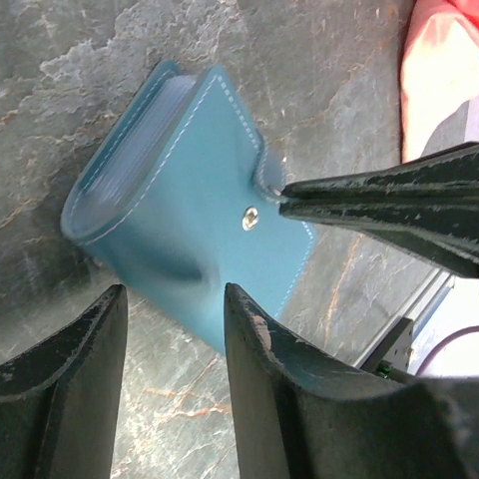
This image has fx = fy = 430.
Is the gripper lined up with the card holder at [190, 225] to within 0.01 m?
Answer: nope
Ignoring left-right and up-down, how far ahead of the fingers along the gripper's pointing direction is the card holder at [190, 225]?
Answer: approximately 0.014 m
